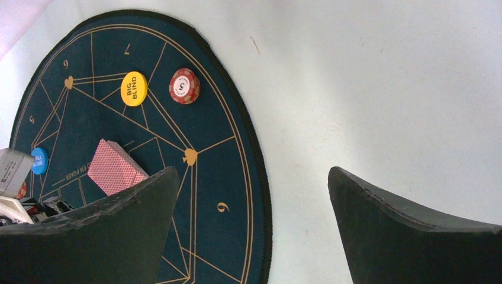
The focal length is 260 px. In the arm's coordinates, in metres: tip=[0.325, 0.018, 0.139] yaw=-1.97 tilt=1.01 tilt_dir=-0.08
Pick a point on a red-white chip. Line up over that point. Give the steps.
Red-white chip: pixel (185, 83)
Spot straight below the gripper: (309, 164)
Error right in the picture ≈ -0.147 m
Error up in the picture ≈ 0.100 m
Picture right, in the arm's axes = (cos(yaw), sin(yaw)) = (cos(-1.97), sin(-1.97)) = (-0.389, -0.921)
Picture up, in the arm's axes = (-sin(yaw), cos(yaw)) = (0.921, -0.389)
Move = error right × picture right + error up × picture up = -0.147 × (-0.389, -0.921) + 0.100 × (0.921, -0.389) = (0.149, 0.096) m
Target = tip + move = (0.325, 0.018) + (0.149, 0.096) = (0.474, 0.114) m
Distance to move = √(0.149² + 0.096²) = 0.177 m
Lined up already (within 0.02 m)? 0.177 ≥ 0.02, so no
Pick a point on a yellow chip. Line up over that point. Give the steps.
Yellow chip: pixel (133, 88)
Spot straight below the gripper: (309, 164)
Error right in the picture ≈ -0.248 m
Error up in the picture ≈ 0.107 m
Picture right, in the arm's axes = (cos(yaw), sin(yaw)) = (cos(-1.97), sin(-1.97)) = (-0.389, -0.921)
Picture up, in the arm's axes = (-sin(yaw), cos(yaw)) = (0.921, -0.389)
Move = error right × picture right + error up × picture up = -0.248 × (-0.389, -0.921) + 0.107 × (0.921, -0.389) = (0.195, 0.187) m
Target = tip + move = (0.325, 0.018) + (0.195, 0.187) = (0.520, 0.205) m
Distance to move = √(0.195² + 0.187²) = 0.270 m
Lined up already (within 0.02 m)? 0.270 ≥ 0.02, so no
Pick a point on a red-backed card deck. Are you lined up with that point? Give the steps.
Red-backed card deck: pixel (115, 173)
Spot straight below the gripper: (309, 164)
Error right in the picture ≈ -0.273 m
Error up in the picture ≈ -0.014 m
Picture right, in the arm's axes = (cos(yaw), sin(yaw)) = (cos(-1.97), sin(-1.97)) = (-0.389, -0.921)
Picture up, in the arm's axes = (-sin(yaw), cos(yaw)) = (0.921, -0.389)
Move = error right × picture right + error up × picture up = -0.273 × (-0.389, -0.921) + (-0.014) × (0.921, -0.389) = (0.093, 0.257) m
Target = tip + move = (0.325, 0.018) + (0.093, 0.257) = (0.418, 0.275) m
Distance to move = √(0.093² + 0.257²) = 0.273 m
Lined up (within 0.02 m)? 0.273 ≥ 0.02, so no
